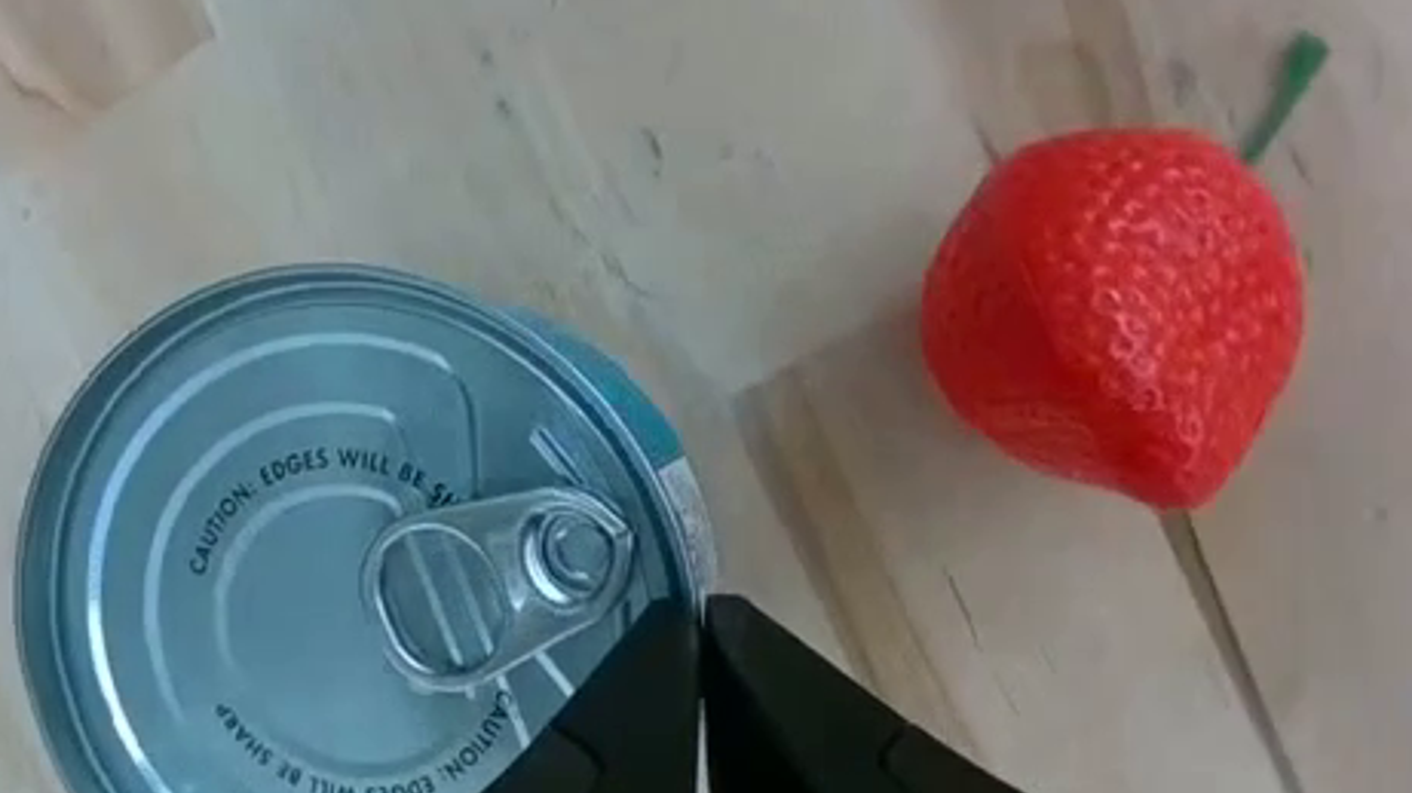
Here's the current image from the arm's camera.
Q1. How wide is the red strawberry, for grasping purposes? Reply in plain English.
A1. The red strawberry: about 0.036 m.

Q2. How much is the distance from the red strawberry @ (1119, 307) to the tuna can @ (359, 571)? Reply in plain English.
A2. Around 0.084 m.

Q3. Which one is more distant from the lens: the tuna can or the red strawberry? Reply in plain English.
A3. The tuna can is deeper.

